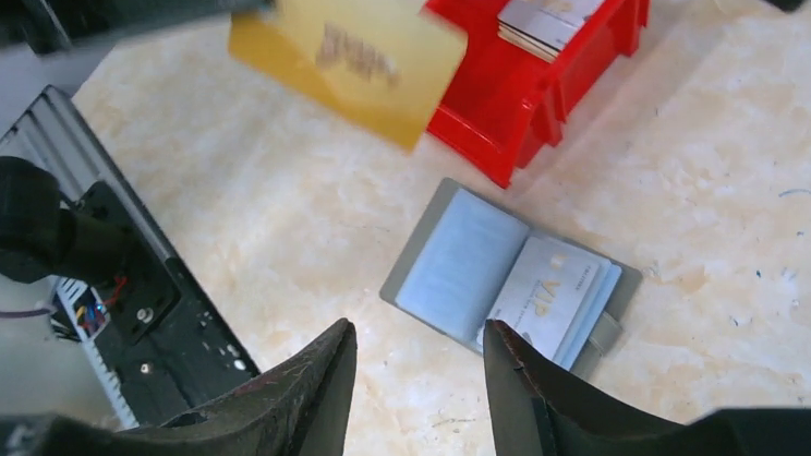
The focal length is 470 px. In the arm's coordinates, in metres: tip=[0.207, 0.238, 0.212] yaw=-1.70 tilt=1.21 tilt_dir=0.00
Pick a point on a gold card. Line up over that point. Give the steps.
Gold card: at (364, 54)
Going straight down, the gripper lands at: (517, 376)
Error right in the picture ≈ -0.019 m
Error up in the picture ≈ 0.102 m
Picture right, in the arm's axes = (cos(yaw), sin(yaw)) = (cos(-1.70), sin(-1.70)) = (-0.129, -0.992)
Picture up, in the arm's axes = (-sin(yaw), cos(yaw)) = (0.992, -0.129)
Move = error right · picture right + error up · picture up = -0.019 · (-0.129, -0.992) + 0.102 · (0.992, -0.129) = (0.104, 0.006) m
Target = tip + move = (0.207, 0.238) + (0.104, 0.006) = (0.311, 0.244) m
Length of the move = √(0.104² + 0.006²) = 0.104 m
Lined up to begin with (within 0.02 m)? 0.104 ≥ 0.02, so no
